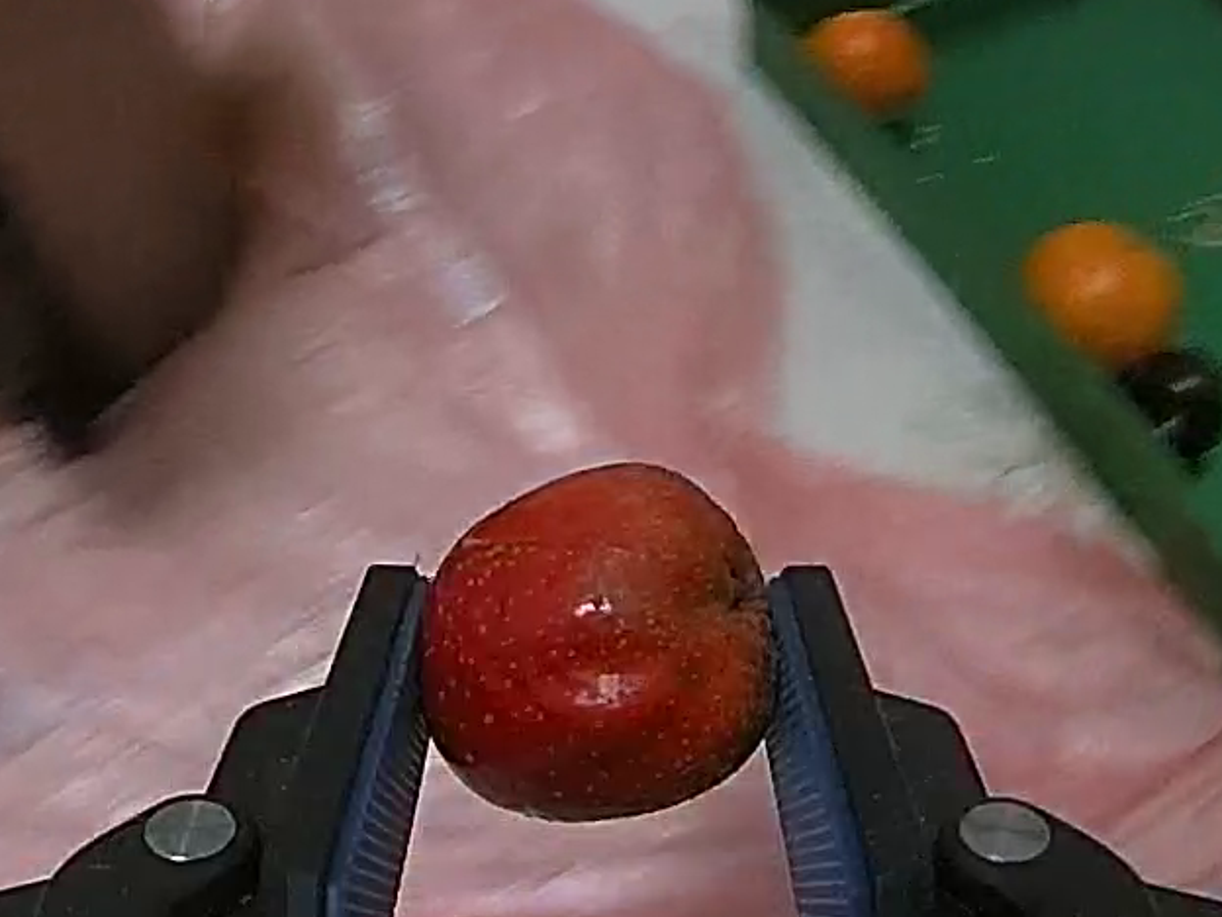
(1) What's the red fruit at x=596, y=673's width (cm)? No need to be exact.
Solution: Approximately 3 cm.
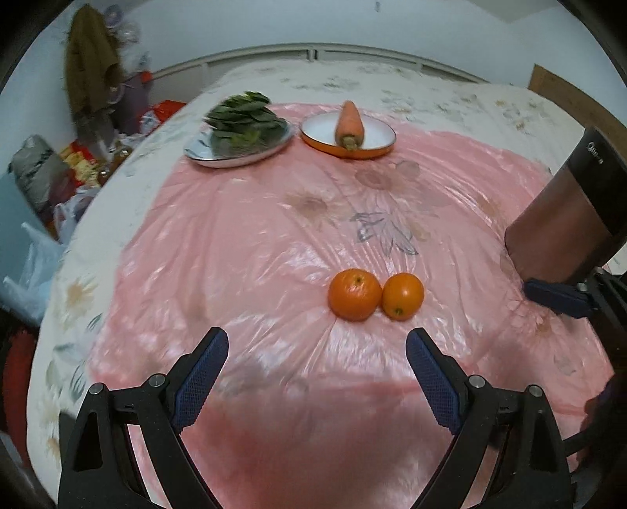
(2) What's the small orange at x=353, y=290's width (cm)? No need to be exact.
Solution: Approximately 4 cm.
